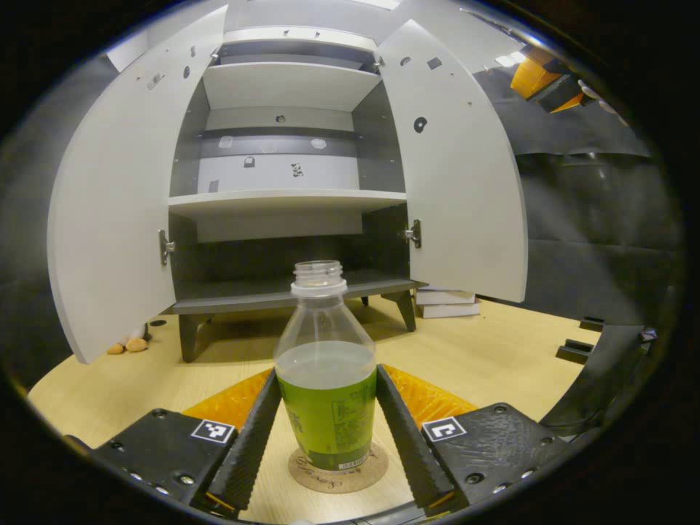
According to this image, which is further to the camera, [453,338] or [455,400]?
[453,338]

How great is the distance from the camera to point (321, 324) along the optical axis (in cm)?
12.0

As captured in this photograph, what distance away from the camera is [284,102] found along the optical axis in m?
0.551

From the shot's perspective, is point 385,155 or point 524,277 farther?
point 385,155

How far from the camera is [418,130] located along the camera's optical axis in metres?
0.366

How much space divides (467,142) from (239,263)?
58.3cm

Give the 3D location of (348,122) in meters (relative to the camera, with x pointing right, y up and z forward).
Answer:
(0.007, 0.533, 0.650)

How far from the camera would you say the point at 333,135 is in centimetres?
63.5

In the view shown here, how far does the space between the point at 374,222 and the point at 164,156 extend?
48.9 centimetres

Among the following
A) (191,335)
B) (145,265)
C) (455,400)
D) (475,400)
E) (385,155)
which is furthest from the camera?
(385,155)

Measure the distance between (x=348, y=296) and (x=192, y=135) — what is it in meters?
0.551

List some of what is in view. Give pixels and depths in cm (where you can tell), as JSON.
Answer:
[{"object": "round cork coaster", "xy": [339, 477]}, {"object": "bottle", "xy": [325, 379], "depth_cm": 10.5}]

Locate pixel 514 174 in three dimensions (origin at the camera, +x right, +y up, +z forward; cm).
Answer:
(20.7, 12.3, 21.8)

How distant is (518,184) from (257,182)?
0.598 meters

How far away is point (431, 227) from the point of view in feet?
1.265

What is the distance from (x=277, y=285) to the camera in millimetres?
472

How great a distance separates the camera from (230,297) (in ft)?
1.206

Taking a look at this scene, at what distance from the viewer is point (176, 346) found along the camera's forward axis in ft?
1.215
